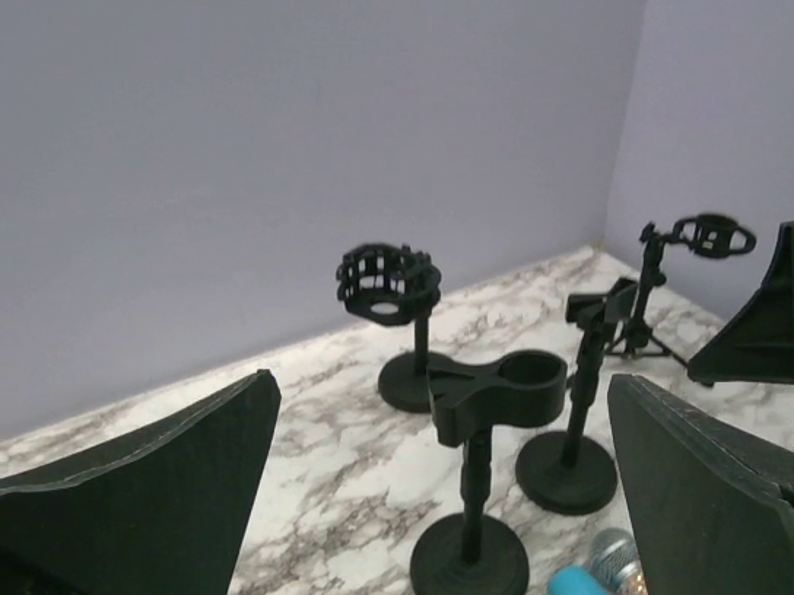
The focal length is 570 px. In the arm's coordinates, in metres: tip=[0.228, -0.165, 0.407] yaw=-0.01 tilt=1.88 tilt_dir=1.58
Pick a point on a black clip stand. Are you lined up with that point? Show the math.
Black clip stand: at (469, 570)
Where the gripper would land, going straight down: below the picture
Offset right in the picture ≈ 0.022 m
Offset up in the picture ≈ 0.192 m
Picture right, in the arm's axes = (cos(yaw), sin(yaw)) = (cos(-0.01), sin(-0.01)) = (1.000, -0.010)
Picture up, in the arm's axes = (-sin(yaw), cos(yaw)) = (0.010, 1.000)
Move = offset right × picture right + offset up × picture up = 0.022 × (1.000, -0.010) + 0.192 × (0.010, 1.000) = (0.024, 0.192) m
New position = tip + move = (0.228, -0.165) + (0.024, 0.192) = (0.252, 0.027) m
Length of the move = √(0.024² + 0.192²) = 0.193 m
Lined up (within 0.02 m)? 0.193 ≥ 0.02, so no
